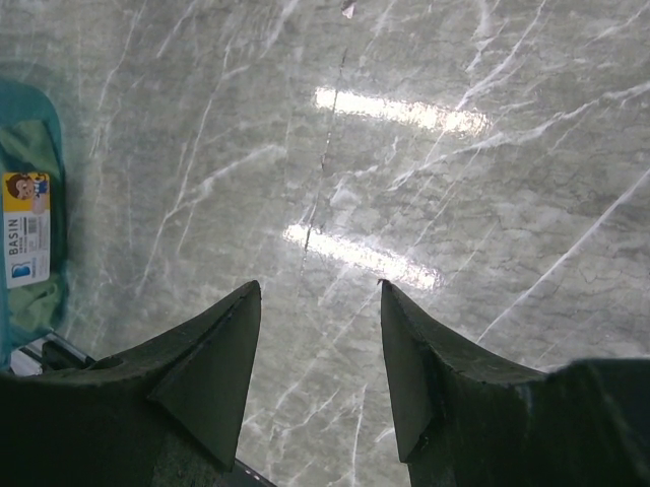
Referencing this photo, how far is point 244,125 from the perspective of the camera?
333 mm

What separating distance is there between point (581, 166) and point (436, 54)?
0.11 m

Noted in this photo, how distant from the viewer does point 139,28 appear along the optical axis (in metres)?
0.37

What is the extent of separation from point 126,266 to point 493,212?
1.245 feet

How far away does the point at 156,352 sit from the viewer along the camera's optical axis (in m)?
0.08

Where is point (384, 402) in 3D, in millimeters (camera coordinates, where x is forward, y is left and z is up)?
(310, -40, -125)

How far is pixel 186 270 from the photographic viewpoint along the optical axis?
0.39 meters

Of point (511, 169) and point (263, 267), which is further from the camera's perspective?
point (263, 267)

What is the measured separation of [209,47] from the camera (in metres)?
0.34

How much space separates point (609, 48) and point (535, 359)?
18.5cm

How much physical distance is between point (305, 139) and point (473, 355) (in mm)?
255

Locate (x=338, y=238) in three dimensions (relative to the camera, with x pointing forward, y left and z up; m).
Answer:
(0.307, -0.004, 0.002)

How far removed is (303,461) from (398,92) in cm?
32.0

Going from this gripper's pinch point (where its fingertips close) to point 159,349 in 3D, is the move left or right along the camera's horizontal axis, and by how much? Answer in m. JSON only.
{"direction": "left", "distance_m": 0.031}

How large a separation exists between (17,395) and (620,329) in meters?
0.28

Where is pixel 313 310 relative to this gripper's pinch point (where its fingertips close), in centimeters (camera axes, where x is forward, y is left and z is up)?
(17.9, 1.1, -3.9)

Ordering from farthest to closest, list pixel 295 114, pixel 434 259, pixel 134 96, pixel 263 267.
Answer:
pixel 134 96 > pixel 263 267 > pixel 295 114 > pixel 434 259

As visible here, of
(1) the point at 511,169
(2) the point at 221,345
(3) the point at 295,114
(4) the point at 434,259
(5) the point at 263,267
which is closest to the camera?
(2) the point at 221,345

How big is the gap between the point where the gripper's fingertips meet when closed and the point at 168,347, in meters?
0.07

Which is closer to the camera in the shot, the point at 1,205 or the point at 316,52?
the point at 316,52

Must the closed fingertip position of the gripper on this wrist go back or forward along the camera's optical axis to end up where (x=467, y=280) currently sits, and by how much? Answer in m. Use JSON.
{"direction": "forward", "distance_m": 0.117}

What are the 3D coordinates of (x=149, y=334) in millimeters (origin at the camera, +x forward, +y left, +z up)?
(436, 201, -102)

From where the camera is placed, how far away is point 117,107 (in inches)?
15.92

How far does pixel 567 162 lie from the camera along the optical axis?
229 mm

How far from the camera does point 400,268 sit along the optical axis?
11.30 inches

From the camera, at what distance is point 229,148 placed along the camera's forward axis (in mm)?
344
